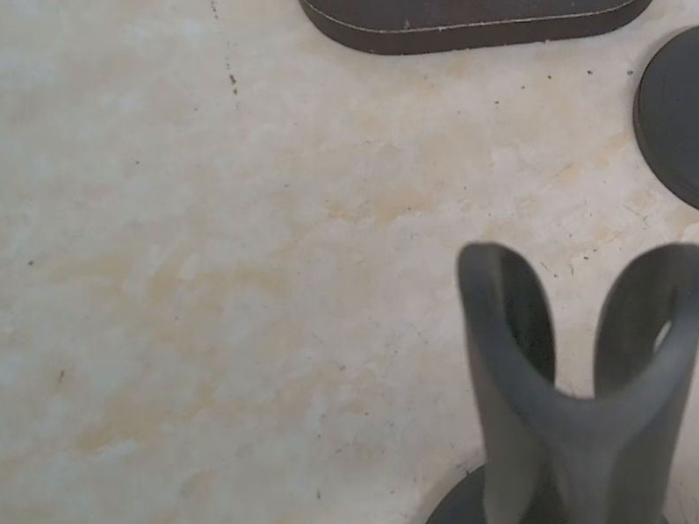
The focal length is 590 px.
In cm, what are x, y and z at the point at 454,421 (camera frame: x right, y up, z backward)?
(4.6, -6.5, -25.8)

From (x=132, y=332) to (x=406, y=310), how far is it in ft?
0.390

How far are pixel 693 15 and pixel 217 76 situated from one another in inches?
10.59

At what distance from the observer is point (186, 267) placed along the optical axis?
0.317m

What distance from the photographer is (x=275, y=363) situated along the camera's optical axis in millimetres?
288

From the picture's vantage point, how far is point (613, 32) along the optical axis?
0.307 metres

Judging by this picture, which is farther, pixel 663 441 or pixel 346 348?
pixel 346 348

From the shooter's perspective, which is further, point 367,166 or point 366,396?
point 367,166

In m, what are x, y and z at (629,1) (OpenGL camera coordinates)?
(0.149, 0.135, -0.291)

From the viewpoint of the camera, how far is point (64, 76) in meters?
0.375

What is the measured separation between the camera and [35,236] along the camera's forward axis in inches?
13.43

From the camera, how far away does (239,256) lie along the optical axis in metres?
0.312

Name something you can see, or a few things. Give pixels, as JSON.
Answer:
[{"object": "U-shaped clip", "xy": [584, 431]}]

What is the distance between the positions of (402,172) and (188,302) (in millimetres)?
111

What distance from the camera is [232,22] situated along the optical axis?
0.366 m

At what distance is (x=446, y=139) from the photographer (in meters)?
0.308

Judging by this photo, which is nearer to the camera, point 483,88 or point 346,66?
point 483,88

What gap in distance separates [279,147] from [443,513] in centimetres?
18.6
